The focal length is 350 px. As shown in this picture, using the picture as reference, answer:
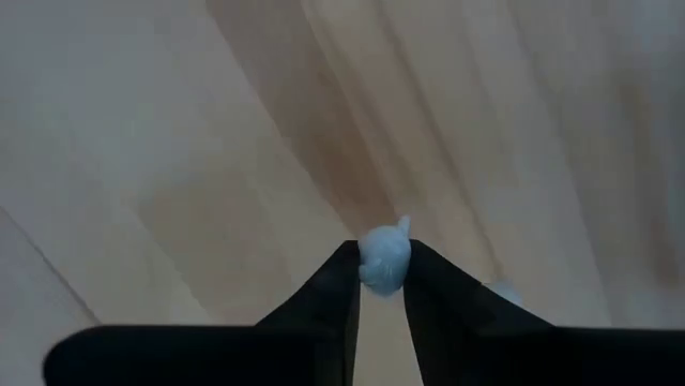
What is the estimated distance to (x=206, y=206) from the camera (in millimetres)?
131

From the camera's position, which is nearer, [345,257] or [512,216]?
[345,257]

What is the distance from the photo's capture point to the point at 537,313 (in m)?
0.141

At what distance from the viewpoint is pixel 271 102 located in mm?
118

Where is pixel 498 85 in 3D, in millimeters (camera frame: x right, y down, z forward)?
(50, -36, 114)

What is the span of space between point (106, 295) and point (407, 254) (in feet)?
0.435

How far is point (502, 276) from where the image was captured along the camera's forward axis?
136mm

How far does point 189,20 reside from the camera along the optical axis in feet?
0.365

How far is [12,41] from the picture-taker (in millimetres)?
115

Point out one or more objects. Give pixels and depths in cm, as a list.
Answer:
- tiny white decoration [384,257]: 8.8 cm

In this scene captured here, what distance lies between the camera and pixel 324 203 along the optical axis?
129mm

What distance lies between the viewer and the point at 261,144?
0.404ft

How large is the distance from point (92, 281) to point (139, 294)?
0.020m

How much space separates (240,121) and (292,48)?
3.1cm

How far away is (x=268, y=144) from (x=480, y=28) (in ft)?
0.260

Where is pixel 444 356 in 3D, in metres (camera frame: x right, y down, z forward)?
(0.020, 0.033, 0.071)

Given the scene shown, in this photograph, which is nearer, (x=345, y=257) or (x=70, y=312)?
(x=345, y=257)

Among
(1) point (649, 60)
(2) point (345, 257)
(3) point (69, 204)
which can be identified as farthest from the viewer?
(3) point (69, 204)
